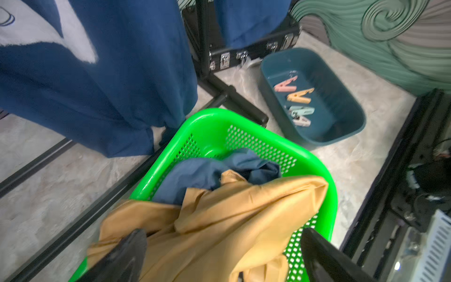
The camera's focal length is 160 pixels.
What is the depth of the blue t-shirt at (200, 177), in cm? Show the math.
Real span ≈ 18.7 cm
Endpoints: (158, 188), (268, 160)
Span in pixels = √((268 − 158)² + (188 − 160)²) = 114 px
Distance = focal length × real span ÷ span in pixels = 160 × 18.7 ÷ 114 = 26.2 cm
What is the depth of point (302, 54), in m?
0.431
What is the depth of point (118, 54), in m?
0.198
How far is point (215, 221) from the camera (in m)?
0.190
